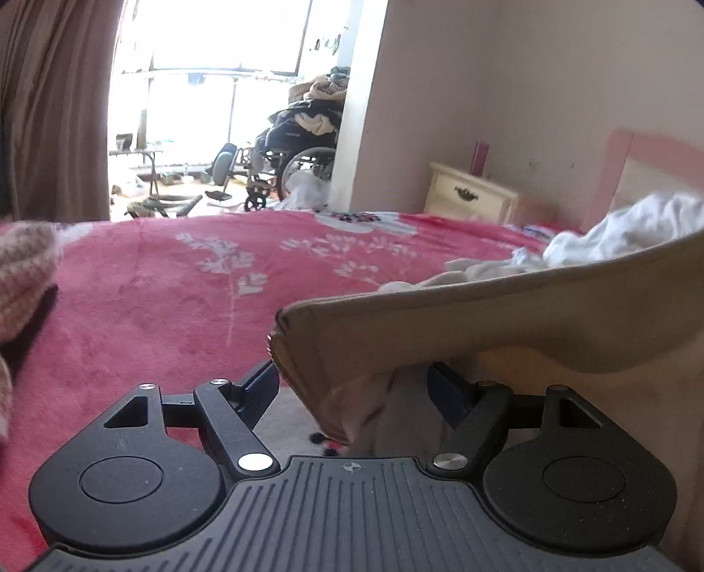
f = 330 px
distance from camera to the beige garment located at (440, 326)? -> 0.12m
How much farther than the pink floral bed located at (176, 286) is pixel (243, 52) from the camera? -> 1.93m
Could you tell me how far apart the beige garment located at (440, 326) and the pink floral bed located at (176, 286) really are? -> 0.31m
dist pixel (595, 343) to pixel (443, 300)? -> 0.08m
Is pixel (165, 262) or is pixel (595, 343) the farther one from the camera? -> Pixel (165, 262)
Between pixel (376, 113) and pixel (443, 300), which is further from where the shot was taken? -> Pixel (376, 113)
